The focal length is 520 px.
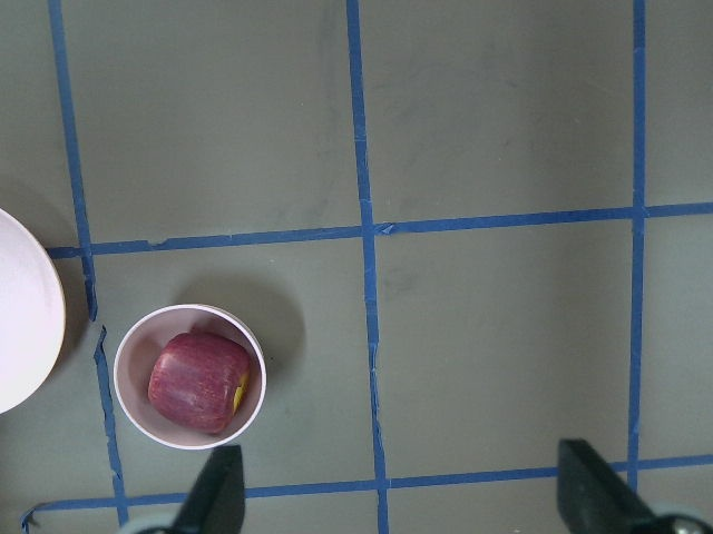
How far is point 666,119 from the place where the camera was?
43.6 cm

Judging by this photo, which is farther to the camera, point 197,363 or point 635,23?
point 635,23

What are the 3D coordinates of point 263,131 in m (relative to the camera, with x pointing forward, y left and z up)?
(0.433, 0.079, 0.115)

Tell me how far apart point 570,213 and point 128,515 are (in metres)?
0.489

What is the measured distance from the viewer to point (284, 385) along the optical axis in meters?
0.467

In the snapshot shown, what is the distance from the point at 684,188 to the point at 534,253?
14.0 centimetres

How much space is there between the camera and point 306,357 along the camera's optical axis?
0.463 m

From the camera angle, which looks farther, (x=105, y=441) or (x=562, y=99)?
(x=105, y=441)

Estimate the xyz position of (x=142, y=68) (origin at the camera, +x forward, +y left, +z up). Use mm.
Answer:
(424, 177, 165)

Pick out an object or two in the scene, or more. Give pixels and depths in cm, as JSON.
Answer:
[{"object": "apple", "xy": [201, 382], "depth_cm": 39.0}]

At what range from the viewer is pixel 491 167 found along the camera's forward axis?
0.440 m

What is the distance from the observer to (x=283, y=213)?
1.454 ft

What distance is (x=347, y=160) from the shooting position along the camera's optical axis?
43.7 cm

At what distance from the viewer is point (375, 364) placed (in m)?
0.465

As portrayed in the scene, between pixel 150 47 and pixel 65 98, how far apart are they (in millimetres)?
84

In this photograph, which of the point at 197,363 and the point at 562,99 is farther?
the point at 562,99

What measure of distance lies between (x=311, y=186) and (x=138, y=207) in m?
0.148

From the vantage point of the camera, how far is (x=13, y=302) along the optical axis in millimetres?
446
